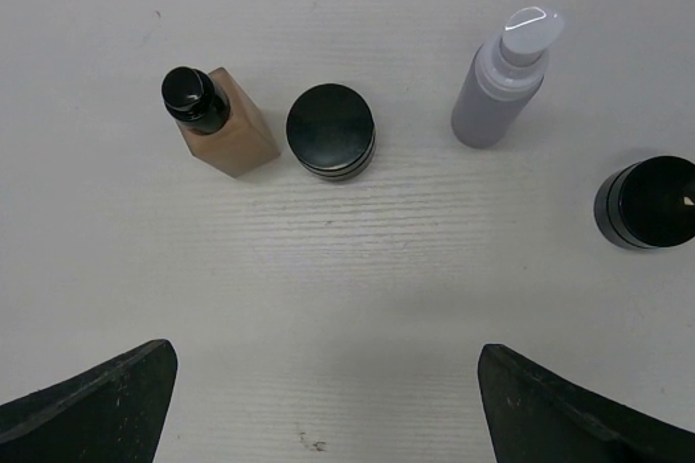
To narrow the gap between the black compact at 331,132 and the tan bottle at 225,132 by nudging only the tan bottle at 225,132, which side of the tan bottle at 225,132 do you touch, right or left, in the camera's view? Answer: left
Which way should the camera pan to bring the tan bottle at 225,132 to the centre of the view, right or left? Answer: left
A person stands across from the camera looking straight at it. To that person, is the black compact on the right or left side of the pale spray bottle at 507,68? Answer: right
